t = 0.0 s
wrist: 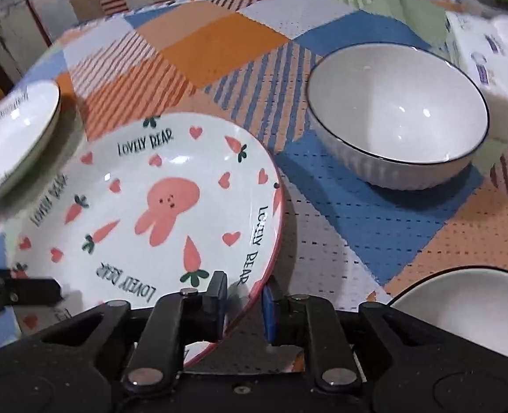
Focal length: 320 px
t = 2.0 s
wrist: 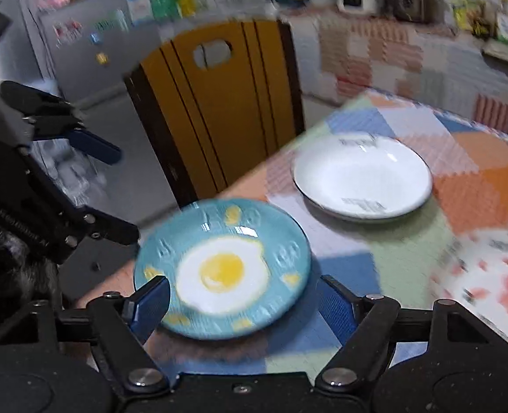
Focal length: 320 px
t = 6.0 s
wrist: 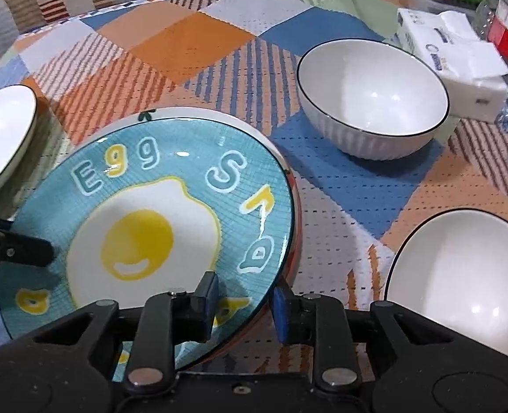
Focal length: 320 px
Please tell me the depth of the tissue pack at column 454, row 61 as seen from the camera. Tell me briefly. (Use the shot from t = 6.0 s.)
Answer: 24.8 cm, roughly.
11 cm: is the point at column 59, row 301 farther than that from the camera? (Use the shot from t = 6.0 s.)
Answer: yes
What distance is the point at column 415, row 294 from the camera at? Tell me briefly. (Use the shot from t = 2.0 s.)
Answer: Looks like 32.0 cm.
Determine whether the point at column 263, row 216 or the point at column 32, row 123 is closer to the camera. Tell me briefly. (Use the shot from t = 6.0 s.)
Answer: The point at column 263, row 216 sits closer.
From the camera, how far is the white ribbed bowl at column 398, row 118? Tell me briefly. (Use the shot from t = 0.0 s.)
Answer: Around 22.2 cm.
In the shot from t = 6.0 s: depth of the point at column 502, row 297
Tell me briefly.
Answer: About 15.9 cm.
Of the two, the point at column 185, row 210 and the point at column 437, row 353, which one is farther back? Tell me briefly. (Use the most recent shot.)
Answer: The point at column 185, row 210 is deeper.
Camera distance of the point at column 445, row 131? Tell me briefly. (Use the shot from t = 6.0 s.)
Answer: Approximately 26.9 cm.
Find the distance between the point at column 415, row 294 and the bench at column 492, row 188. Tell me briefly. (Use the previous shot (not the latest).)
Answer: The distance is about 26.1 cm.
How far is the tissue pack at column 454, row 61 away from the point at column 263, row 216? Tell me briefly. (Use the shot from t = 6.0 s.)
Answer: My estimate is 24.4 cm.
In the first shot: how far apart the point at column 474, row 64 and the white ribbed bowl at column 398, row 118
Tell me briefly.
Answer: ~8.5 cm
